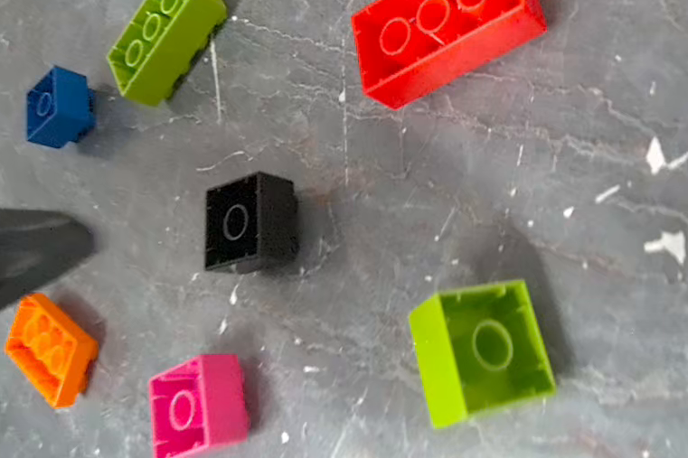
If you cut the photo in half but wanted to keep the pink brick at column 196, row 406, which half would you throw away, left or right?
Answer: Right.
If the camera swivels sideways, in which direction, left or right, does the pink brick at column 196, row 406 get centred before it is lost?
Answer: Left.
